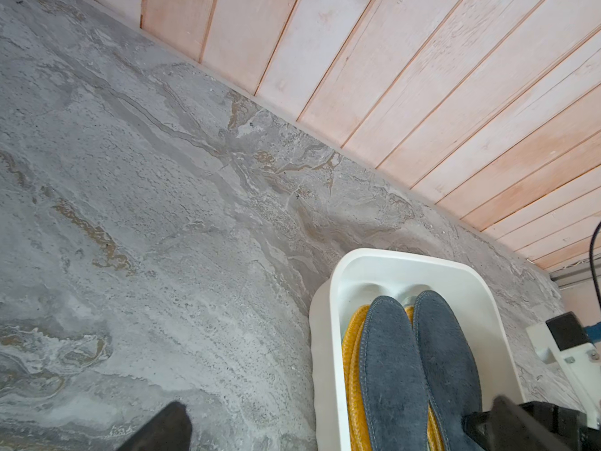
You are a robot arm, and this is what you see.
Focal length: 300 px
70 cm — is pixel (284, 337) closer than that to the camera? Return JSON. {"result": true}
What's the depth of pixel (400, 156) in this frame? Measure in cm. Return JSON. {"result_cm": 45.8}
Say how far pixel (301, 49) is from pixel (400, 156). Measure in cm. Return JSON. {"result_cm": 20.2}
